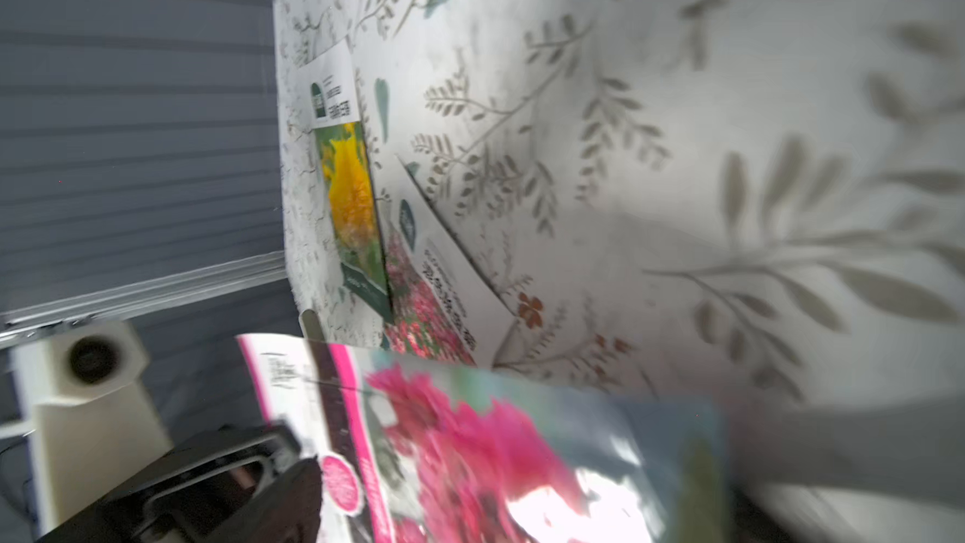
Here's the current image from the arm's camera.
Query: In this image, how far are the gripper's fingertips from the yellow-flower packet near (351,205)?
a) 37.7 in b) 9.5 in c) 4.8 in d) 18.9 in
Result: b)
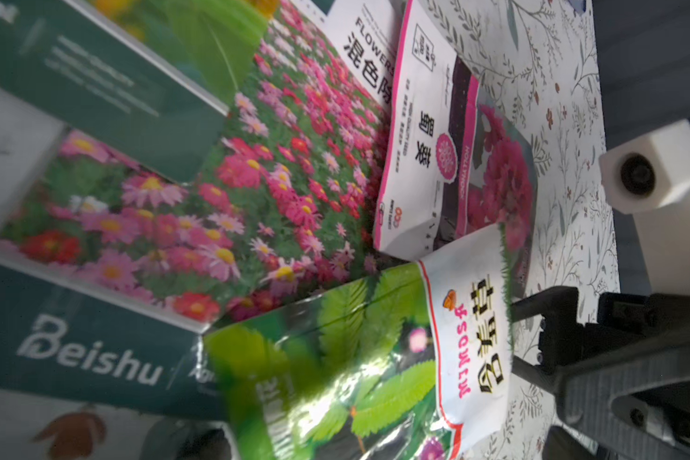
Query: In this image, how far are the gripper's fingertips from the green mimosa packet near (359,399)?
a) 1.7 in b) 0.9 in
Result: b)
